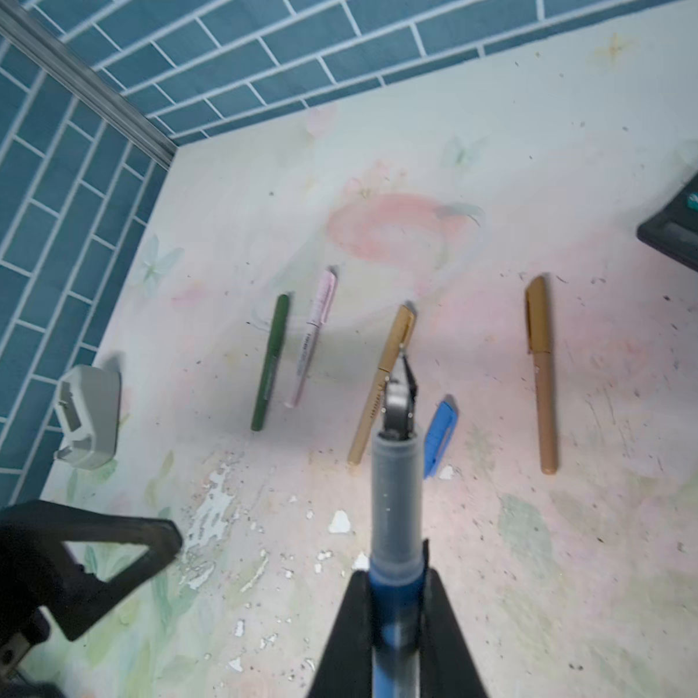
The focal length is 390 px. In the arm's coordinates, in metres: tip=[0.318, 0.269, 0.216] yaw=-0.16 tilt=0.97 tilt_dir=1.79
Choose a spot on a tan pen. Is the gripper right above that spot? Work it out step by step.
Tan pen: pixel (405, 316)
Spot straight below the gripper: (530, 560)
Offset right in the image ≈ -0.078 m
Offset up in the image ≈ 0.185 m
Image right, in the arm's axes = (cos(yaw), sin(yaw)) = (cos(-0.16), sin(-0.16)) = (0.987, -0.159)
Image up, in the arm's axes = (-sin(yaw), cos(yaw)) = (0.159, 0.987)
Move = offset right * image right + offset up * image up = -0.078 * (0.987, -0.159) + 0.185 * (0.159, 0.987) = (-0.048, 0.195) m
Goal = tip + move = (0.318, 0.269) + (-0.048, 0.195) = (0.270, 0.464) m
Length of the move = sqrt((-0.048)^2 + 0.195^2) = 0.201 m
Lined up (within 0.02 m)? 0.201 >= 0.02, so no
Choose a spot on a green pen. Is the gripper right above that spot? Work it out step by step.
Green pen: pixel (285, 299)
Spot straight below the gripper: (530, 560)
Offset right in the image ≈ -0.221 m
Offset up in the image ≈ 0.241 m
Image right, in the arm's axes = (cos(yaw), sin(yaw)) = (cos(-0.16), sin(-0.16)) = (0.987, -0.159)
Image up, in the arm's axes = (-sin(yaw), cos(yaw)) = (0.159, 0.987)
Move = offset right * image right + offset up * image up = -0.221 * (0.987, -0.159) + 0.241 * (0.159, 0.987) = (-0.180, 0.273) m
Goal = tip + move = (0.318, 0.269) + (-0.180, 0.273) = (0.138, 0.542) m
Length of the move = sqrt((-0.180)^2 + 0.273^2) = 0.327 m
Lined up (within 0.02 m)? 0.327 >= 0.02, so no
